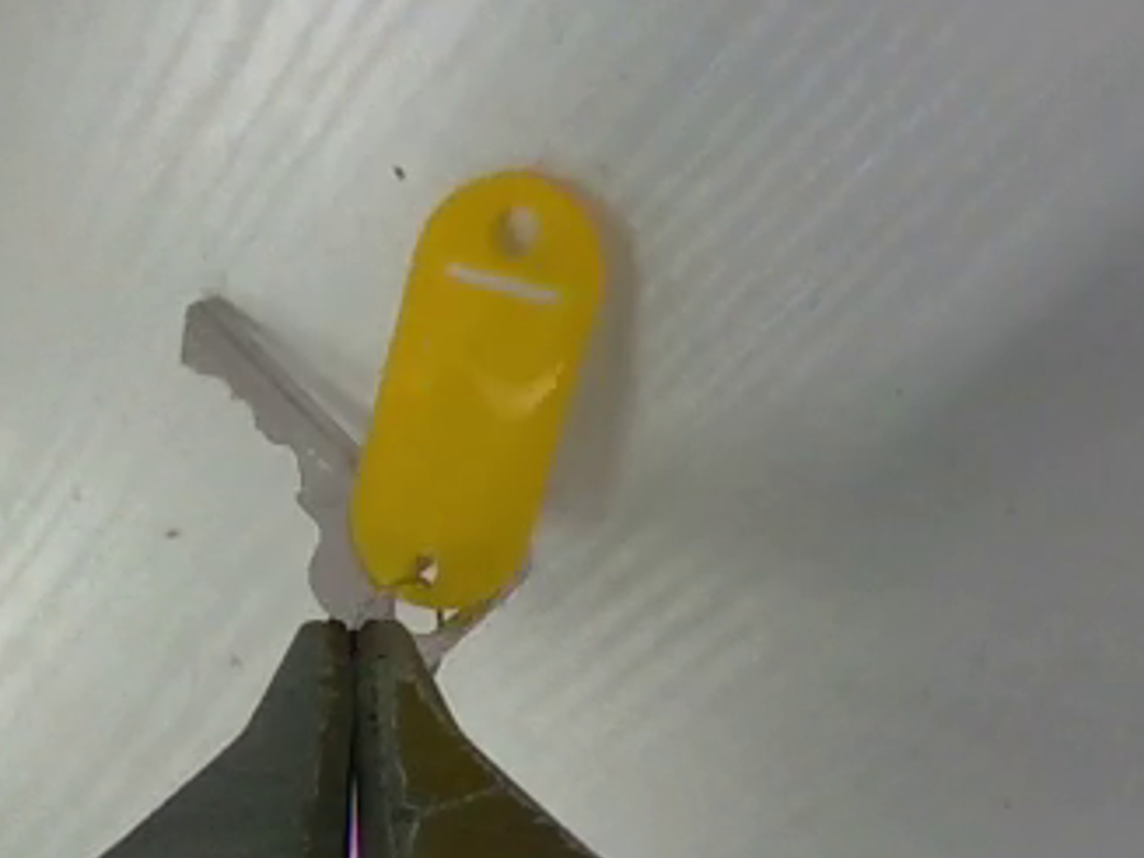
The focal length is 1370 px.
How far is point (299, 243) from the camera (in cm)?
16.2
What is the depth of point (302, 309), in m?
0.17
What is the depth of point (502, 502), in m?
0.15
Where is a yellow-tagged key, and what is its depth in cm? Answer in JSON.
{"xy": [502, 285], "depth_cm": 14.8}
